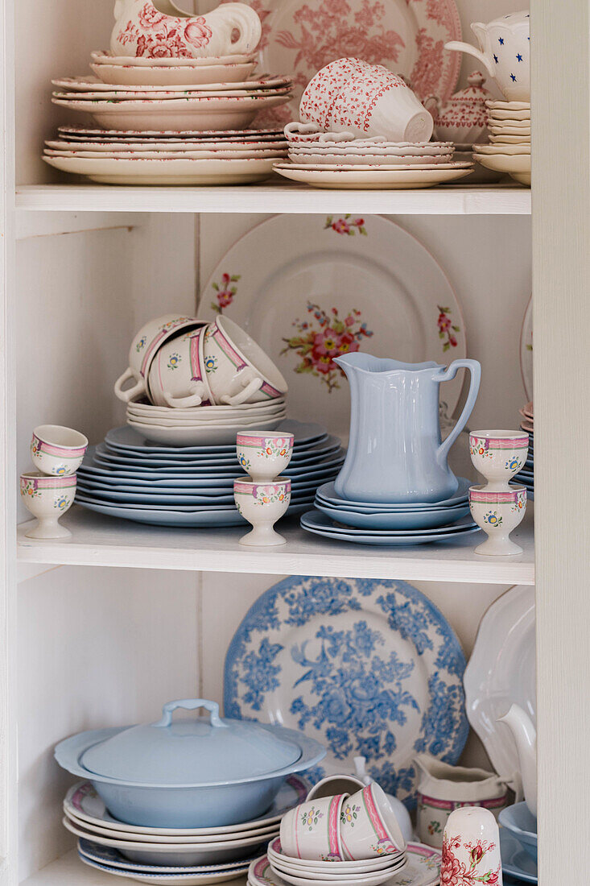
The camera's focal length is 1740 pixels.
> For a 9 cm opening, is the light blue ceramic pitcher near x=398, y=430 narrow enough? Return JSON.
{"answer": false}
